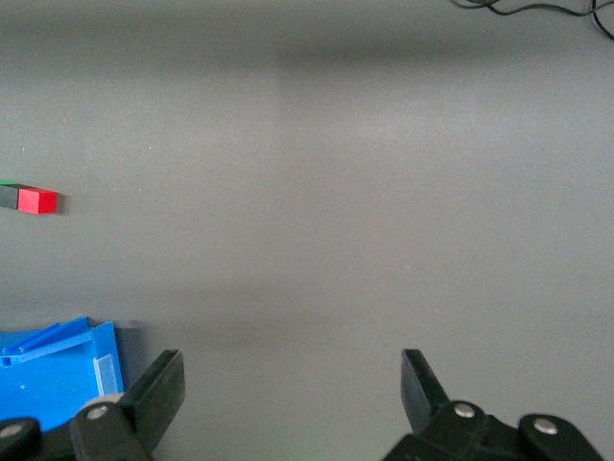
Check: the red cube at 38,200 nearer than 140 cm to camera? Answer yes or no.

yes

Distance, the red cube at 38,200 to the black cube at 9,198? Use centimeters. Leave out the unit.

5

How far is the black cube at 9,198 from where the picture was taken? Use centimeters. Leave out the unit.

59

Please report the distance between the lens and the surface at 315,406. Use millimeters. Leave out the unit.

649

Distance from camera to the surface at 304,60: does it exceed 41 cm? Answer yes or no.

yes

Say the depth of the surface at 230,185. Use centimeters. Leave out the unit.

60

